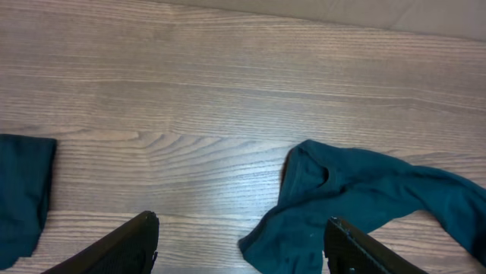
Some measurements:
(1) If the robot shifts sideways to the camera's right, does it go toward or away from the garment @ (353,183)?
Solution: toward
(2) Is there more horizontal room between the cloth @ (27,152) and the left edge of the photo than between it and the right edge?
Solution: no
